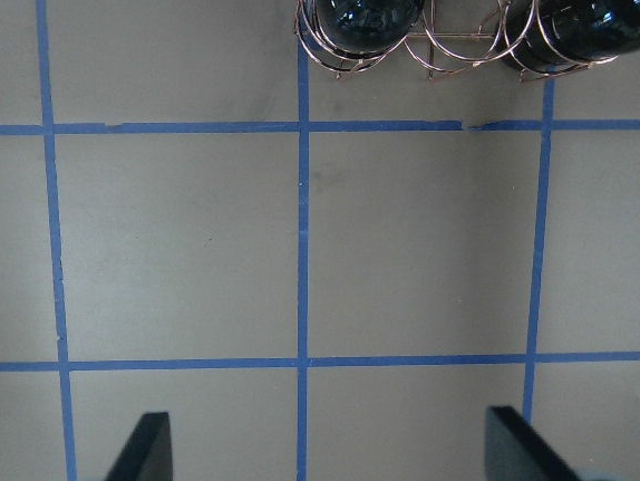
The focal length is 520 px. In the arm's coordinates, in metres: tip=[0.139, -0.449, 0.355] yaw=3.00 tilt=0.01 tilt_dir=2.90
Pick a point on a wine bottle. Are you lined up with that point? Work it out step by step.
Wine bottle: pixel (368, 2)
Where the gripper would land: (294, 255)
Error right in the picture ~ 0.042 m
Error up in the picture ~ 0.180 m
Picture right, in the arm's axes = (cos(yaw), sin(yaw)) = (cos(3.00), sin(3.00)) = (-0.990, 0.141)
Picture up, in the arm's axes = (-sin(yaw), cos(yaw)) = (-0.141, -0.990)
Move = error right * picture right + error up * picture up = 0.042 * (-0.990, 0.141) + 0.180 * (-0.141, -0.990) = (-0.067, -0.172) m
New position = tip + move = (0.139, -0.449) + (-0.067, -0.172) = (0.072, -0.621) m
Distance to move = sqrt((-0.067)**2 + (-0.172)**2) = 0.185 m
Lined up (within 0.02 m)? 0.185 >= 0.02, so no
